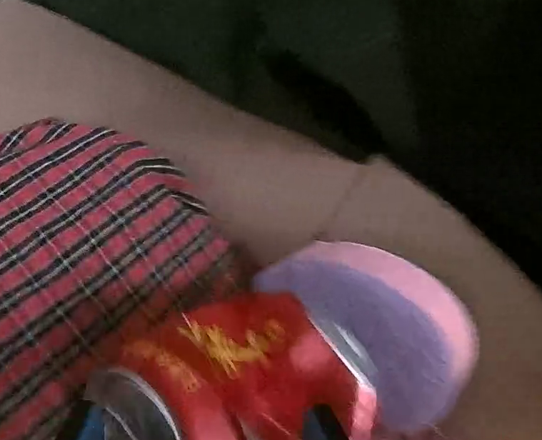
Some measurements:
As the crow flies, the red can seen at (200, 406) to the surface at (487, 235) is 15 centimeters.
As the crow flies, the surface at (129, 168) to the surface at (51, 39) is 14 centimeters.
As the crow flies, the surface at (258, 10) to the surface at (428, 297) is 13 centimeters.
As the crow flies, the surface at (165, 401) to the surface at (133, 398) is 1 centimeter.
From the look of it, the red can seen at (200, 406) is 11 centimeters from the camera.
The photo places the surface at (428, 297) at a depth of 17 centimeters.
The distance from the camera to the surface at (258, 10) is 17 centimeters.
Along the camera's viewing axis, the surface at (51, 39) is 25 centimeters out.
